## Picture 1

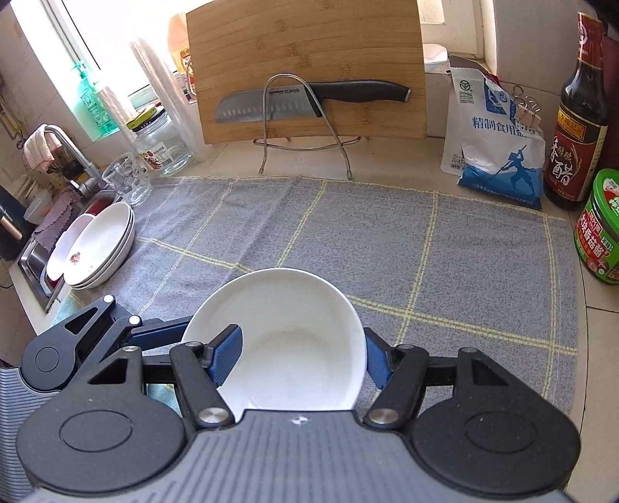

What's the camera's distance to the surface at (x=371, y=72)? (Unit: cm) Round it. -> 27
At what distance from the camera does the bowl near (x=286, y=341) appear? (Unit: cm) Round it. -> 15
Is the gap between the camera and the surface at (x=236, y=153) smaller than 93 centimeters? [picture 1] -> Yes.
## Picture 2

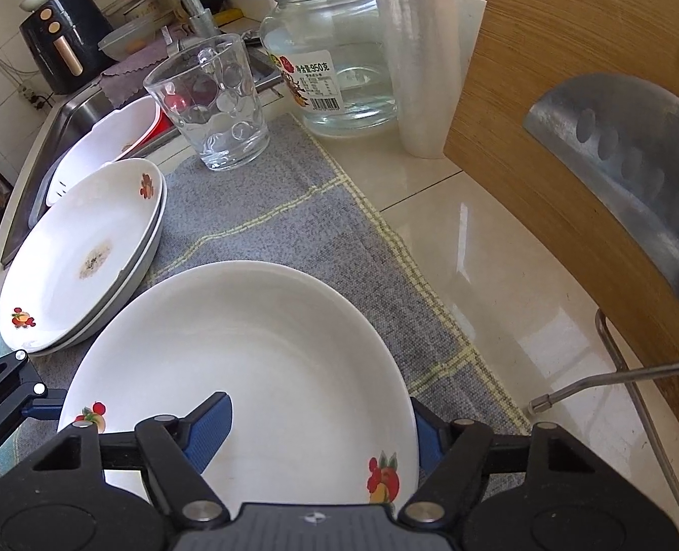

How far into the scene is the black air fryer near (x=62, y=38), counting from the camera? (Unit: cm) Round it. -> 60
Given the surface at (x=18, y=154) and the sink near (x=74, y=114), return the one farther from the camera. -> surface at (x=18, y=154)
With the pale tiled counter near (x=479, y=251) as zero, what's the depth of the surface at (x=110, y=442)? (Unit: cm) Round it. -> -13
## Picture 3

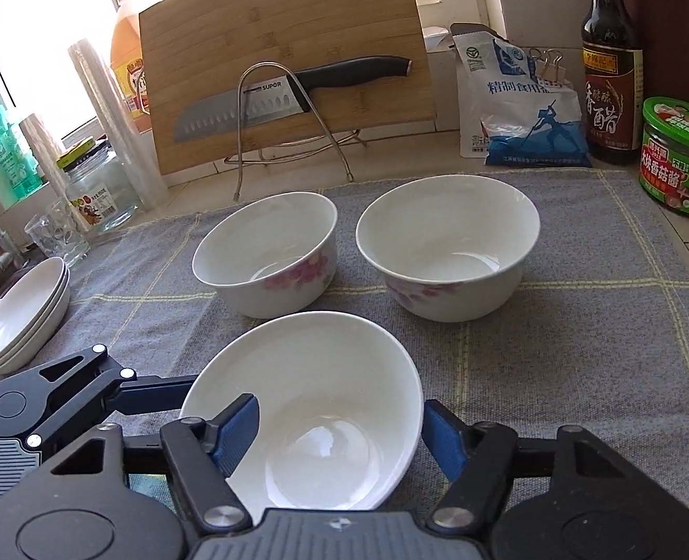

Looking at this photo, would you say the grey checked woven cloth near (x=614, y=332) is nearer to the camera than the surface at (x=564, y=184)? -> Yes.
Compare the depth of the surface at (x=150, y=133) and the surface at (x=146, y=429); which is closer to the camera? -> surface at (x=146, y=429)
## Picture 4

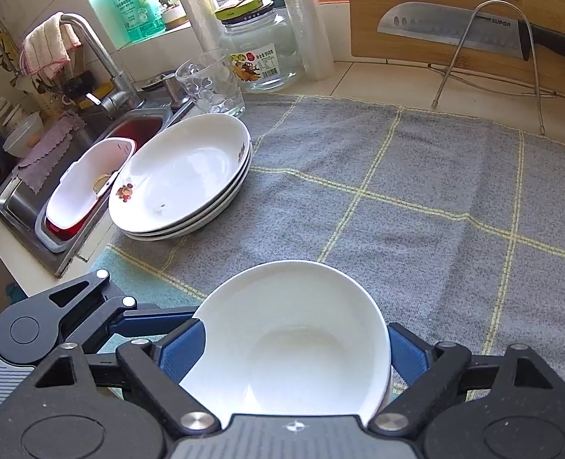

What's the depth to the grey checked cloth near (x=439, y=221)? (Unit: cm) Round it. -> 26
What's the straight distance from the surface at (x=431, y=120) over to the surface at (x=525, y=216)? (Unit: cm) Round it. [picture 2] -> 12
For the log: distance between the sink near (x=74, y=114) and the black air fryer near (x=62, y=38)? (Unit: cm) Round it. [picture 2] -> 24
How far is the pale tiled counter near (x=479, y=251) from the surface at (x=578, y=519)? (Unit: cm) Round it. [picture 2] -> 17
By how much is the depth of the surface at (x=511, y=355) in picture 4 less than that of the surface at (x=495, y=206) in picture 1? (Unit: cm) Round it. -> 20
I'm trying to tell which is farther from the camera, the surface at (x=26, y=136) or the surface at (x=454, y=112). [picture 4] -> surface at (x=26, y=136)
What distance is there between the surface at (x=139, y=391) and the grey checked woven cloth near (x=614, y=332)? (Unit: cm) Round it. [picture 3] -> 26
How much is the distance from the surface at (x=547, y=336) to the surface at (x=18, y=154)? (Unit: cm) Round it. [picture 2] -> 210
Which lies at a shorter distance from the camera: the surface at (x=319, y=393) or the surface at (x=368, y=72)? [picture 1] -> surface at (x=319, y=393)
